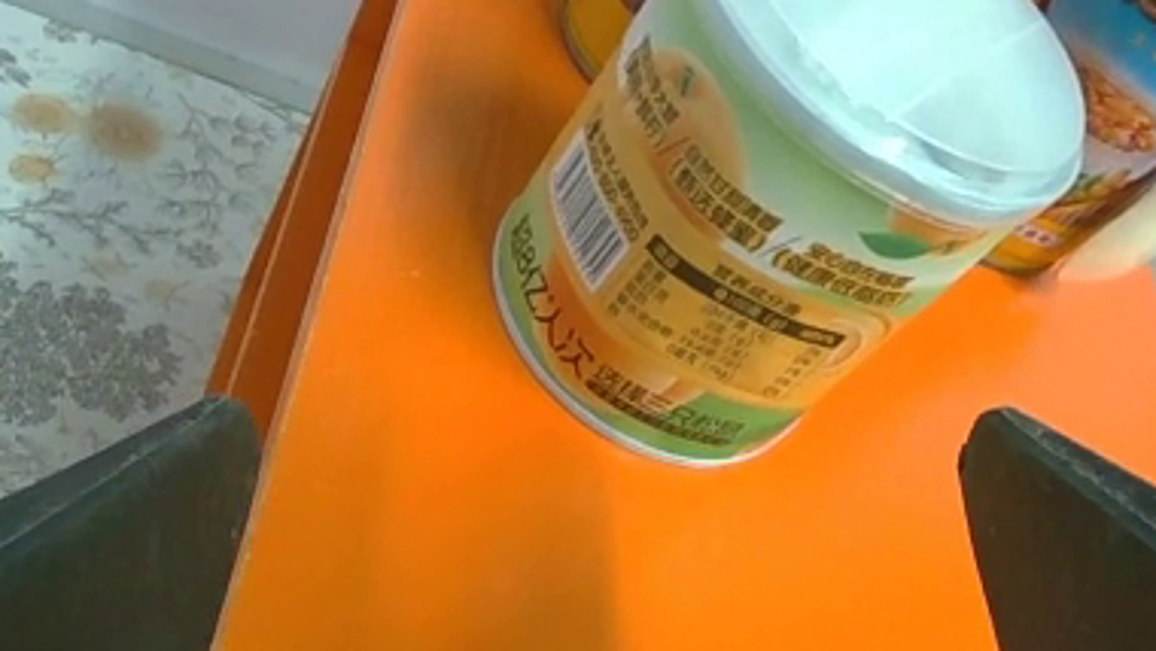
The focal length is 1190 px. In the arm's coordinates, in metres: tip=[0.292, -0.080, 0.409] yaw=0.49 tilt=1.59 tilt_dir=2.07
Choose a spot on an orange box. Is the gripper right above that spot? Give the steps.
Orange box: pixel (771, 616)
Spot straight below the gripper: (433, 607)
Offset right in the image: about 0.064 m
Offset up in the image: about 0.014 m
Image right, in the arm's axes = (cos(yaw), sin(yaw)) = (cos(0.49), sin(0.49)) = (0.882, 0.471)
Image up, in the arm's axes = (-sin(yaw), cos(yaw)) = (-0.471, 0.882)
Move = offset right * image right + offset up * image up = 0.064 * (0.882, 0.471) + 0.014 * (-0.471, 0.882) = (0.050, 0.042) m
Goal = tip + move = (0.292, -0.080) + (0.050, 0.042) = (0.342, -0.038) m
Distance to move = sqrt(0.050^2 + 0.042^2) = 0.065 m
Lined up (within 0.02 m)? 0.065 >= 0.02, so no
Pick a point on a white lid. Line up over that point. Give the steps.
White lid: pixel (877, 31)
Spot straight below the gripper: (433, 607)
Offset right in the image: about 0.029 m
Offset up in the image: about 0.063 m
Image right, in the arm's axes = (cos(yaw), sin(yaw)) = (cos(0.49), sin(0.49)) = (0.882, 0.471)
Image up, in the arm's axes = (-sin(yaw), cos(yaw)) = (-0.471, 0.882)
Move = offset right * image right + offset up * image up = 0.029 * (0.882, 0.471) + 0.063 * (-0.471, 0.882) = (-0.004, 0.069) m
Goal = tip + move = (0.292, -0.080) + (-0.004, 0.069) = (0.288, -0.011) m
Distance to move = sqrt((-0.004)^2 + 0.069^2) = 0.069 m
Already lined up (within 0.02 m)? 0.069 >= 0.02, so no
